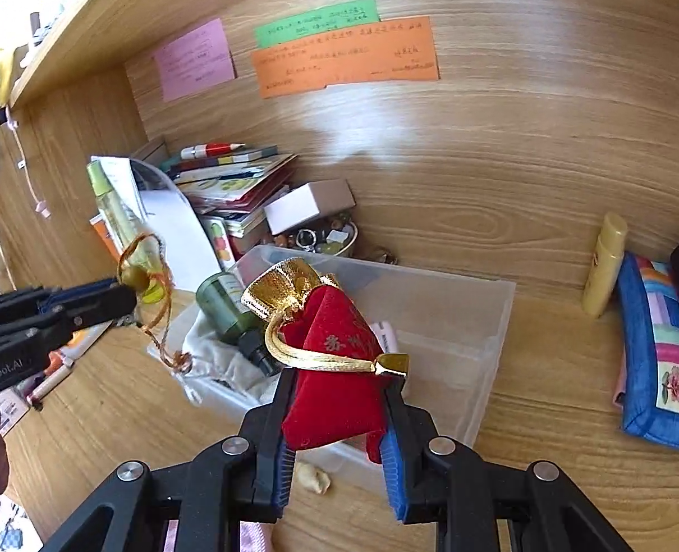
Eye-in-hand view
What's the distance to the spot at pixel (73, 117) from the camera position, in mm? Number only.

359

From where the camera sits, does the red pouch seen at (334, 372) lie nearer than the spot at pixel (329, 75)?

Yes.

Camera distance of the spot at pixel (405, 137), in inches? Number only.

12.8

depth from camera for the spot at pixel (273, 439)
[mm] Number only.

79

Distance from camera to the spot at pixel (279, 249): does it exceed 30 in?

No.

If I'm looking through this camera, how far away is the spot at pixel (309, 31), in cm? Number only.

29.0

